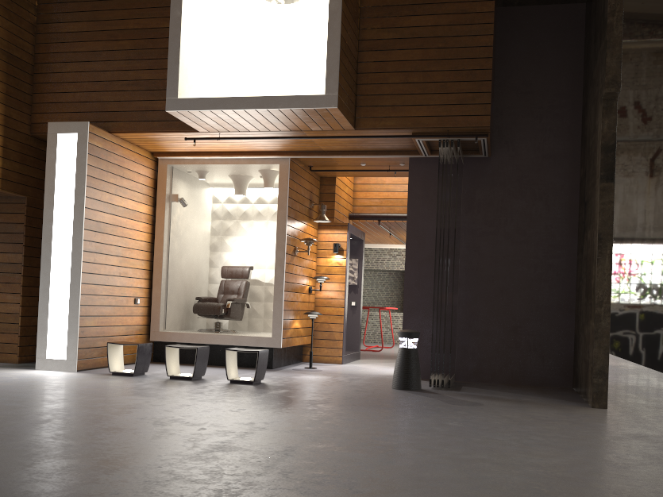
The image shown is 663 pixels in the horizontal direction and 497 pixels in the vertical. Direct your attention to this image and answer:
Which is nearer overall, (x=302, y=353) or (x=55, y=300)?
(x=55, y=300)

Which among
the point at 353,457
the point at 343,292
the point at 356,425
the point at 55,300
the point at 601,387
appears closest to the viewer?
the point at 353,457

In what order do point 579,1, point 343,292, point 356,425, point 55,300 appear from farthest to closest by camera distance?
point 343,292 > point 579,1 > point 55,300 > point 356,425

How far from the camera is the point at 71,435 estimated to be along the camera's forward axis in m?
4.63

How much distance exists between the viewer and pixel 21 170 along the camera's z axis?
372 inches

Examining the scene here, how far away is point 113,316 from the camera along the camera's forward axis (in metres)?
9.46

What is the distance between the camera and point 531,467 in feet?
13.7

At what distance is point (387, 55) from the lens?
8.53 m

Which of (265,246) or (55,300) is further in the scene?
(265,246)

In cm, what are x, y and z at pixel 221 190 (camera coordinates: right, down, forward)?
(-186, -98, 1207)

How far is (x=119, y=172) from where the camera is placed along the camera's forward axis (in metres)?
9.55

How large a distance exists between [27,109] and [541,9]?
696 cm

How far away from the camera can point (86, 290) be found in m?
8.82

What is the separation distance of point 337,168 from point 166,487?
7.97m

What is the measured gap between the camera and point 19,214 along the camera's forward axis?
954cm

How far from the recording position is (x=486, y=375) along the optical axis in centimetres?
927

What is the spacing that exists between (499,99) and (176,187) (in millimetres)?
4883

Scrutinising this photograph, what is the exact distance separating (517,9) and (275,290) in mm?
5045

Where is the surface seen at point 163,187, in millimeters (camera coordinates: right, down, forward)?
(-2457, -885, 10468)

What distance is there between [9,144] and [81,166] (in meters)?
1.16

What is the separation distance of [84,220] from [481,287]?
517 cm

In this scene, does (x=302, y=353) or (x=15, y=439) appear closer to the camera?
(x=15, y=439)

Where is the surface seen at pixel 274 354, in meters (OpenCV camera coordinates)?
(-0.82, 1.53, 10.09)
